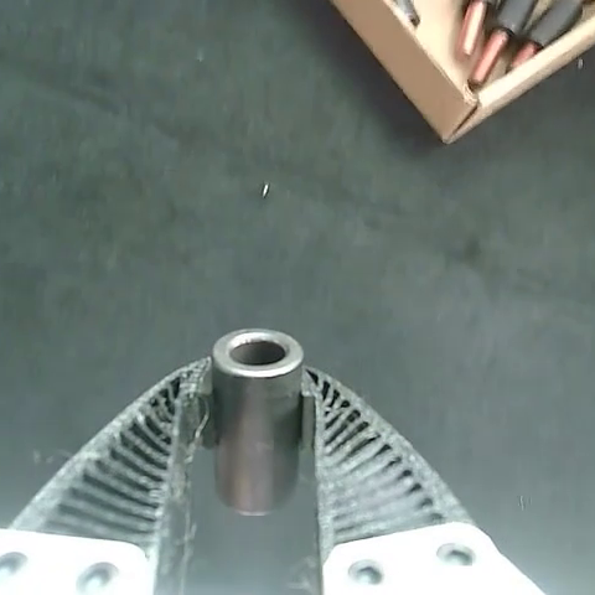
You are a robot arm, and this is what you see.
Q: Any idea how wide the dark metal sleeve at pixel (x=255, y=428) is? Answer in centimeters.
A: 2.0
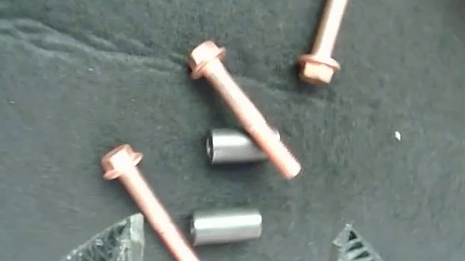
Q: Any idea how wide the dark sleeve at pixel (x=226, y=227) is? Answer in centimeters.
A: 1.6
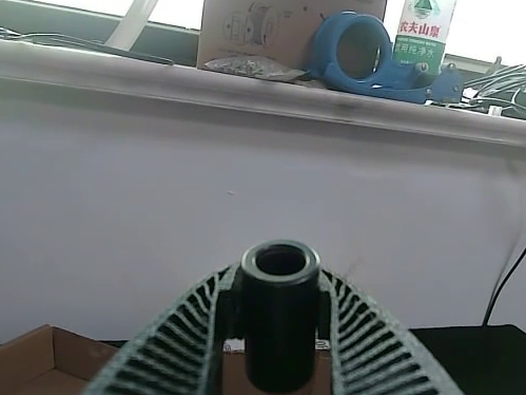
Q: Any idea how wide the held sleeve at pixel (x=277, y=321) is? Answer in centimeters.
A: 2.1
